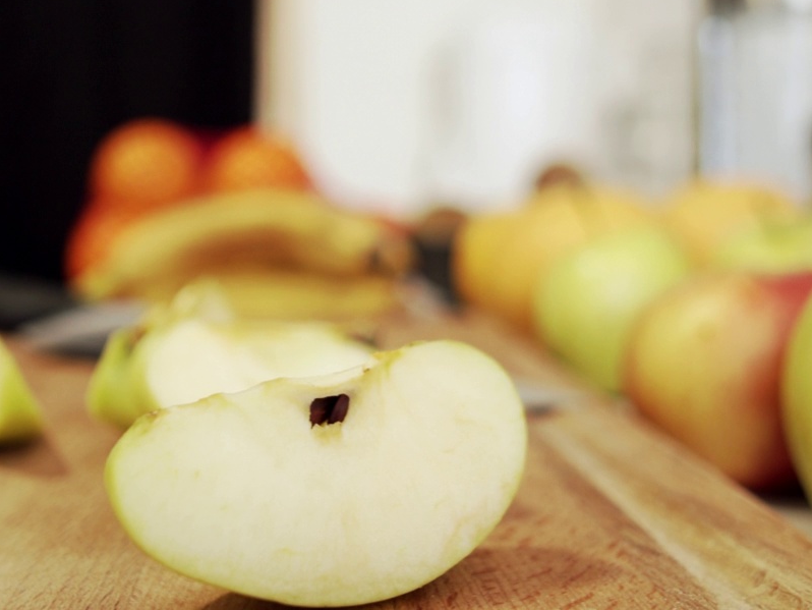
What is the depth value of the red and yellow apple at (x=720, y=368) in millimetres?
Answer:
337
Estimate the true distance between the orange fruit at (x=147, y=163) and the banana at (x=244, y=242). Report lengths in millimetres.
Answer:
95
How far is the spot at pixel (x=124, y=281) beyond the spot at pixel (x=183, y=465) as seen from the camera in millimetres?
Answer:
349
